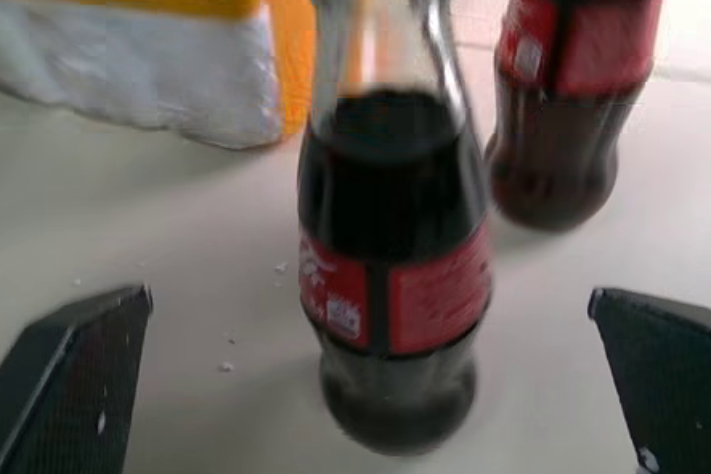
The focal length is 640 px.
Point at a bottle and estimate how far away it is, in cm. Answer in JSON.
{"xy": [394, 233], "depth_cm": 14.7}
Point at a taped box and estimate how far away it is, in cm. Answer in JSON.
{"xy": [109, 21], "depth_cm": 29.4}
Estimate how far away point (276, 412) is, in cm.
24.1
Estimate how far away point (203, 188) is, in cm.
32.1
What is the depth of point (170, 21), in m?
0.27
